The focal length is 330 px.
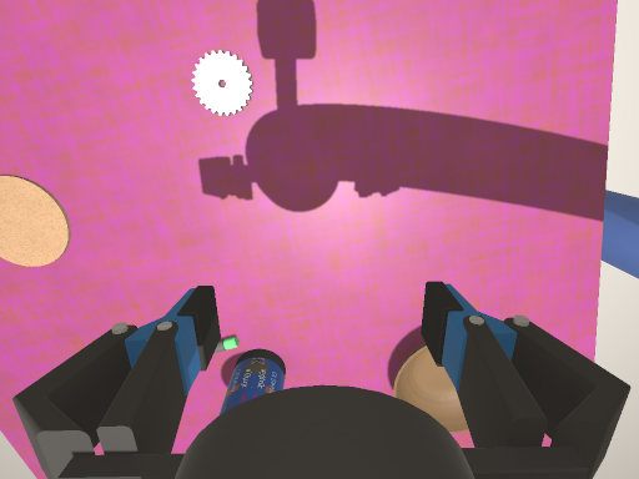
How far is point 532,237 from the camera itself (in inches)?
13.53

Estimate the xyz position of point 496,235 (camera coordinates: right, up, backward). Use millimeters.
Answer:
(183, 5, -342)

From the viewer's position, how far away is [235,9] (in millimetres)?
273

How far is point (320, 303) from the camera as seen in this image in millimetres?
369

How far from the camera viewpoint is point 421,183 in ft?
1.062

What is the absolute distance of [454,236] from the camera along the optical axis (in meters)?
0.343

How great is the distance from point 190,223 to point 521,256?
0.347 meters

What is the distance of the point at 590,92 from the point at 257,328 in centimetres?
40.0

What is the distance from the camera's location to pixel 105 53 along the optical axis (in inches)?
11.16

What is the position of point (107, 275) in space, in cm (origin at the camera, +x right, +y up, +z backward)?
(-22.7, -3.8, -35.5)

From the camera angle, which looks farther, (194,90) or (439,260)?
(439,260)

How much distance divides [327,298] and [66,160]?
0.291 m

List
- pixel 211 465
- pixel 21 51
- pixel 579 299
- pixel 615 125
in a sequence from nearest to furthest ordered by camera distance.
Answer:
pixel 211 465 → pixel 21 51 → pixel 579 299 → pixel 615 125

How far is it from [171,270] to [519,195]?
0.366 metres

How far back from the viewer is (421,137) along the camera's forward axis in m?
0.309

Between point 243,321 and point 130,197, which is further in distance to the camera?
point 243,321

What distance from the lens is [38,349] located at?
1.271 feet

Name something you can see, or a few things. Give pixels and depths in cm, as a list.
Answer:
- gear (217,74): 28.2 cm
- coaster (31,223): 33.1 cm
